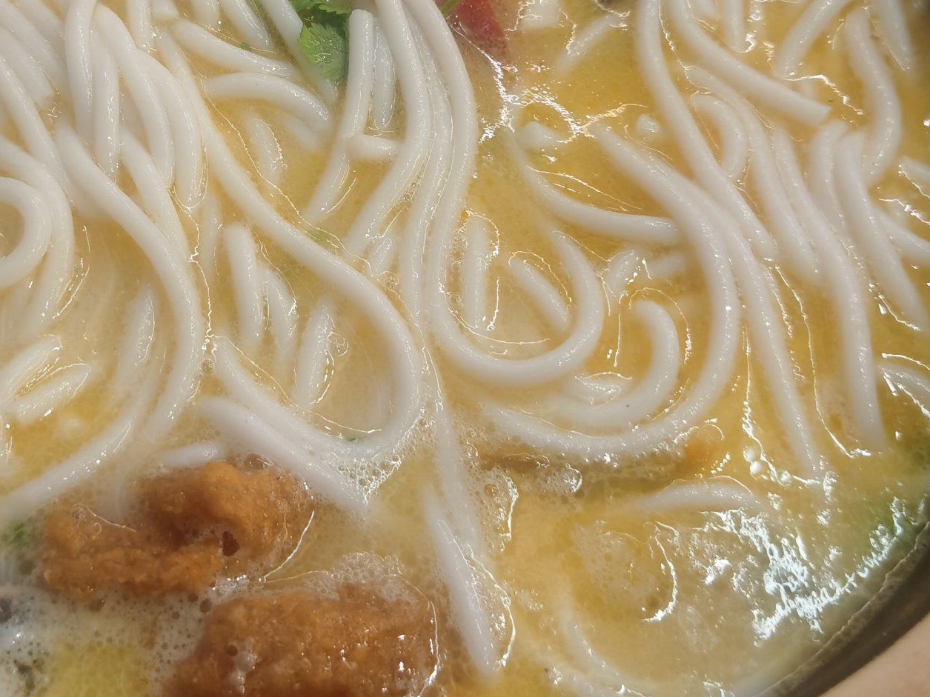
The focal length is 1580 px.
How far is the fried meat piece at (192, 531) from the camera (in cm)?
22.5
